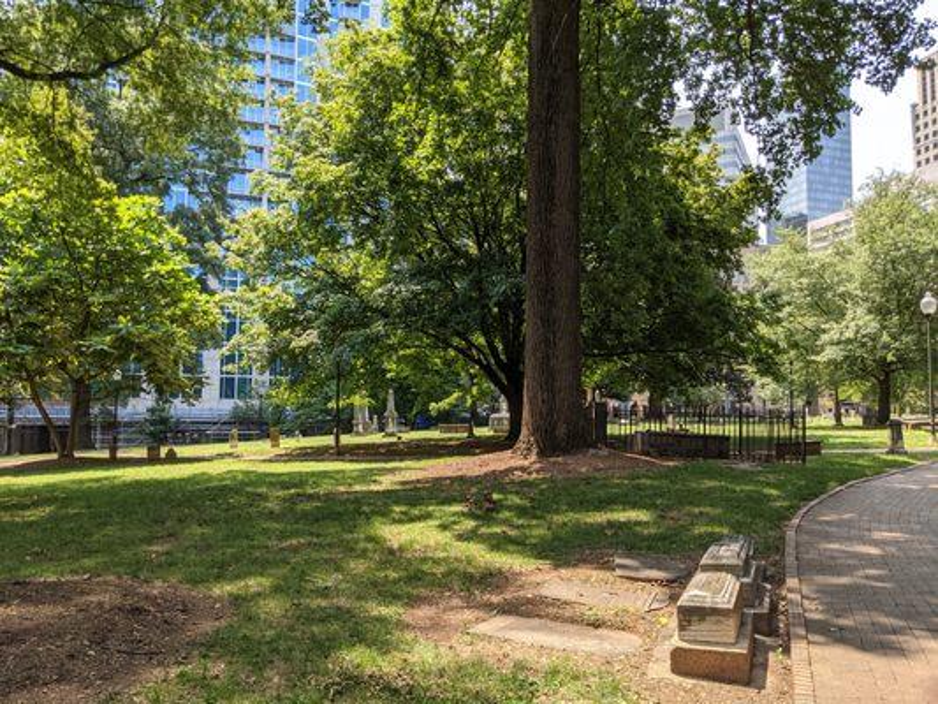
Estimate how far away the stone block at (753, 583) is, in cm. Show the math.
Endpoints: (753, 559), (750, 607)
Actual span ≈ 35.6 cm
Apparent span = √((753 − 750)² + (607 − 559)²) = 48 px
Focal length ≈ 770 px
Distance from the camera = focal length × actual span ÷ apparent span = 770 × 35.6 ÷ 48 = 571.1 cm
